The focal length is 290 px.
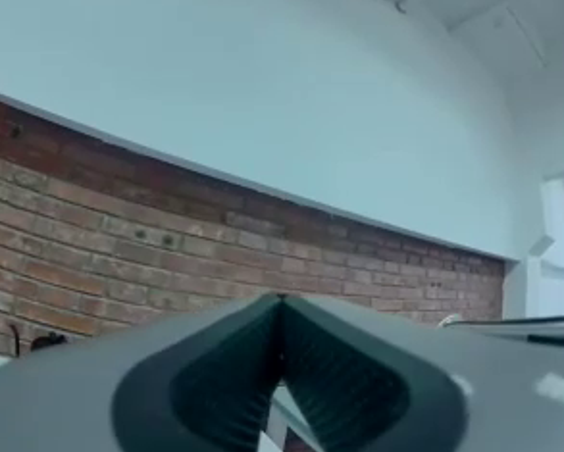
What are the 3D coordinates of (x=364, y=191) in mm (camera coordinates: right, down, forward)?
(319, -127, 1095)

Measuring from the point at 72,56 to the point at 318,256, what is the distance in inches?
41.23

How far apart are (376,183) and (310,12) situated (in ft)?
2.557

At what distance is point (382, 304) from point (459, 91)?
1478 mm

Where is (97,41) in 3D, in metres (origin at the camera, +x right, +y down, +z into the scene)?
(-0.521, -0.484, 0.616)

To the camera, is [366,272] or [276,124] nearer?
[276,124]

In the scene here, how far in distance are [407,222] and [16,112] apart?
1468 millimetres

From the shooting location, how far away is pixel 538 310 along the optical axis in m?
2.022

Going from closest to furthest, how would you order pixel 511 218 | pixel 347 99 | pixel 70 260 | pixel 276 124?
pixel 70 260
pixel 276 124
pixel 347 99
pixel 511 218

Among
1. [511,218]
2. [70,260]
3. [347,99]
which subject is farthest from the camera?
[511,218]

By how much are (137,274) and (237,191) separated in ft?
1.340

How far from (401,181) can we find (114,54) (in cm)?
117.9

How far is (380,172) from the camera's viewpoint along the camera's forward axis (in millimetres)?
1148

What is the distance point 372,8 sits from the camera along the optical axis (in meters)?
1.227

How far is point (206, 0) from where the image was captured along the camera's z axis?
0.776m

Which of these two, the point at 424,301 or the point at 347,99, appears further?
the point at 424,301

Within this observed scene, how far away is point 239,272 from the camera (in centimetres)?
97.4

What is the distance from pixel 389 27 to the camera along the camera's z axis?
128.8 centimetres

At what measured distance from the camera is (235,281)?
3.167 ft

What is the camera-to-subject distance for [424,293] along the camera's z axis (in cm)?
147.7

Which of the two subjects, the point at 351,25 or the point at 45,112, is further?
the point at 351,25

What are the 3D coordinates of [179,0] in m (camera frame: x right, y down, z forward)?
(-0.340, -0.710, 0.729)

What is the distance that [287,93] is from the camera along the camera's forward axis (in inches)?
36.59
